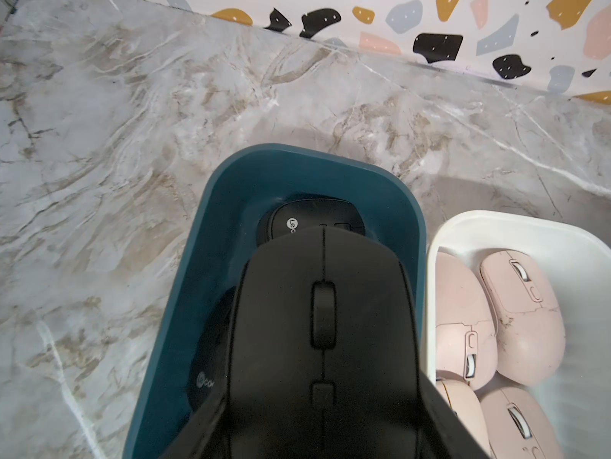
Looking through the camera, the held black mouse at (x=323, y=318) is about 7.2 cm away.
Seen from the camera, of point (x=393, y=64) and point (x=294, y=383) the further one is point (x=393, y=64).
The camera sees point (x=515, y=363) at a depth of 20.2 cm.
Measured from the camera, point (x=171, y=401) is 17.5 cm away.
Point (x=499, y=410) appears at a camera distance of 19.1 cm.
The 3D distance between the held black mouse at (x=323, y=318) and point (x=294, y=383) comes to 1.8 cm.
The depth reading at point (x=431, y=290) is 17.5 cm.
